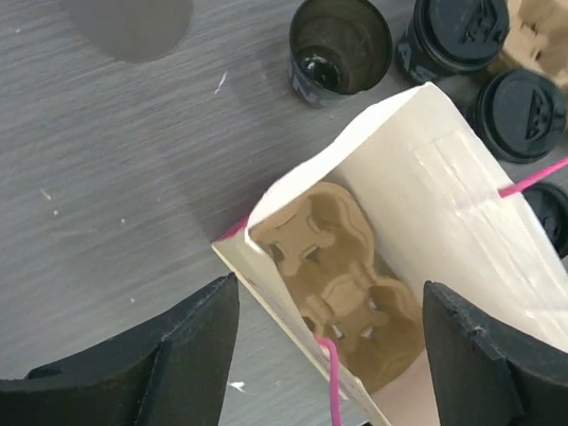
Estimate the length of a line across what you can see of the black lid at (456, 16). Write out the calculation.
True span ≈ 7.7 cm
Edge pixels: (426, 6), (506, 33)
Span in the image = √((506 - 426)² + (33 - 6)²) = 84 px
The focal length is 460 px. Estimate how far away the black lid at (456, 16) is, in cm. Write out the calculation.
Distance from the camera = focal length · true span / span in the image = 460 · 7.7 / 84 = 42.2 cm
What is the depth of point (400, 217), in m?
0.332
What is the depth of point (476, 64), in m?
0.411
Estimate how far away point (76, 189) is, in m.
0.408
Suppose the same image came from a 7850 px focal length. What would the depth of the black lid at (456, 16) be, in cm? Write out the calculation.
Distance from the camera = focal length · true span / span in the image = 7850 · 7.7 / 84 = 719.6 cm
